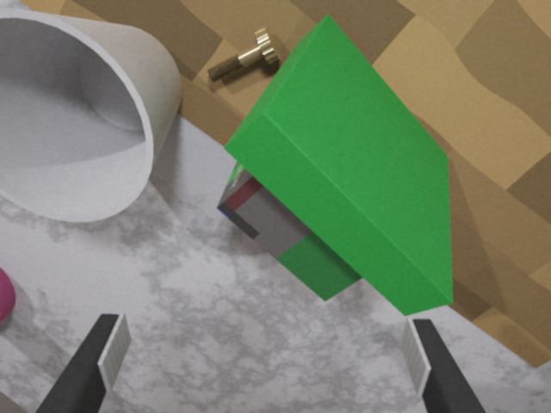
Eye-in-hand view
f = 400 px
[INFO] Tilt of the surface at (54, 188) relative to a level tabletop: 81 deg
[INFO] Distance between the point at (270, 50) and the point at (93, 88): 0.111 m
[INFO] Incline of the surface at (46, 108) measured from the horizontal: 81 deg
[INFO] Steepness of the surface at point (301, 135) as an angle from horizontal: 73 deg
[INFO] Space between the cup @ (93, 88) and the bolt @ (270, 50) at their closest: 0.017 m
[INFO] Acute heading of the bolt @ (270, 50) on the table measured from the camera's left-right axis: 26 deg
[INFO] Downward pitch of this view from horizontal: 59 deg
